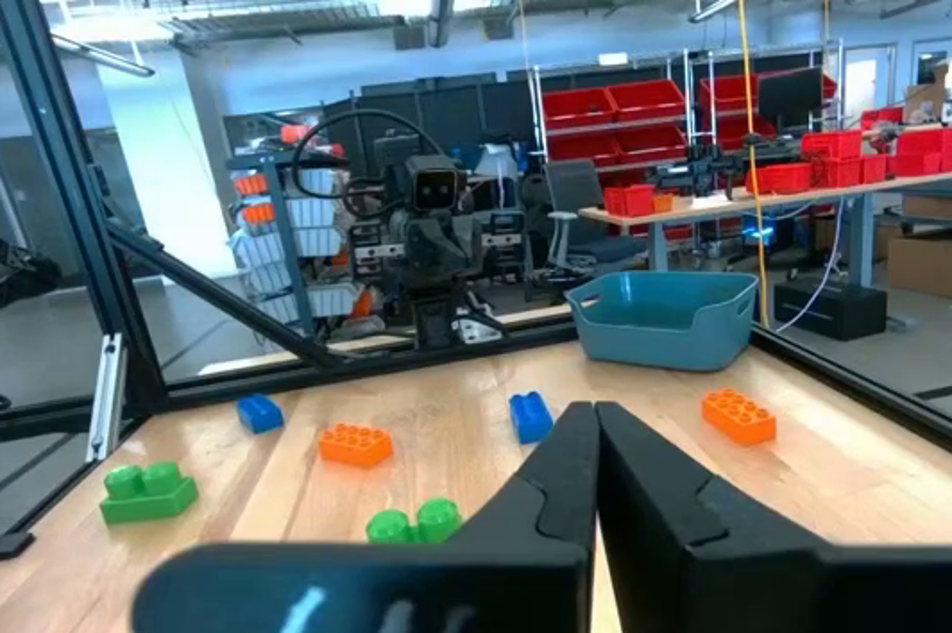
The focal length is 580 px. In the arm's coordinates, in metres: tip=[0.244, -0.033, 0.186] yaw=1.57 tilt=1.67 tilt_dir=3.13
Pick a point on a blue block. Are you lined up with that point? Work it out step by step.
Blue block: pixel (530, 417)
Spot straight below the gripper: below the image
Gap right in the image ~ -0.036 m
Gap up in the image ~ 0.380 m
Image right, in the arm's axes = (cos(yaw), sin(yaw)) = (cos(1.57), sin(1.57)) = (0.001, 1.000)
Image up, in the arm's axes = (-sin(yaw), cos(yaw)) = (-1.000, 0.001)
Move = gap right * image right + gap up * image up = -0.036 * (0.001, 1.000) + 0.380 * (-1.000, 0.001) = (-0.380, -0.036) m
New position = tip + move = (0.244, -0.033) + (-0.380, -0.036) = (-0.136, -0.069) m
Distance to move = sqrt((-0.380)**2 + (-0.036)**2) = 0.382 m
Lined up (within 0.02 m)? 0.382 >= 0.02, so no
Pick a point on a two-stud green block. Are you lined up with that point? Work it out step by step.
Two-stud green block: pixel (439, 519)
Spot straight below the gripper: below the image
Gap right in the image ~ -0.092 m
Gap up in the image ~ 0.220 m
Image right, in the arm's axes = (cos(yaw), sin(yaw)) = (cos(1.57), sin(1.57)) = (0.001, 1.000)
Image up, in the arm's axes = (-sin(yaw), cos(yaw)) = (-1.000, 0.001)
Move = gap right * image right + gap up * image up = -0.092 * (0.001, 1.000) + 0.220 * (-1.000, 0.001) = (-0.220, -0.092) m
New position = tip + move = (0.244, -0.033) + (-0.220, -0.092) = (0.024, -0.125) m
Distance to move = sqrt((-0.220)**2 + (-0.092)**2) = 0.238 m
Lined up (within 0.02 m)? 0.238 >= 0.02, so no
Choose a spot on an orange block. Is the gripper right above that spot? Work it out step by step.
Orange block: pixel (738, 417)
Spot straight below the gripper: below the image
Gap right in the image ~ 0.137 m
Gap up in the image ~ 0.341 m
Image right, in the arm's axes = (cos(yaw), sin(yaw)) = (cos(1.57), sin(1.57)) = (0.001, 1.000)
Image up, in the arm's axes = (-sin(yaw), cos(yaw)) = (-1.000, 0.001)
Move = gap right * image right + gap up * image up = 0.137 * (0.001, 1.000) + 0.341 * (-1.000, 0.001) = (-0.341, 0.137) m
New position = tip + move = (0.244, -0.033) + (-0.341, 0.137) = (-0.097, 0.104) m
Distance to move = sqrt((-0.341)**2 + 0.137**2) = 0.367 m
Lined up (within 0.02 m)? 0.367 >= 0.02, so no
